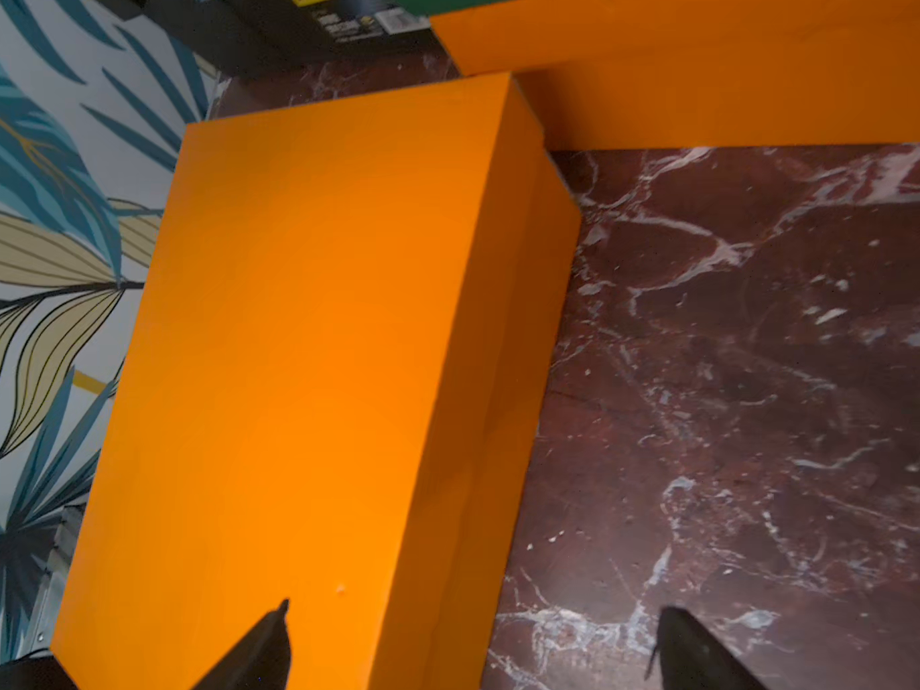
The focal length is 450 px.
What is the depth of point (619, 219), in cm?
27.4
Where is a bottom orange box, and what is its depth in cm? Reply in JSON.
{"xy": [329, 405], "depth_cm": 20.2}
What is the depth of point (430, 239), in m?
0.188
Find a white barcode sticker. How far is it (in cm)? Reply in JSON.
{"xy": [391, 23], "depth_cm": 34.1}
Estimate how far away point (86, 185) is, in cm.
51.5
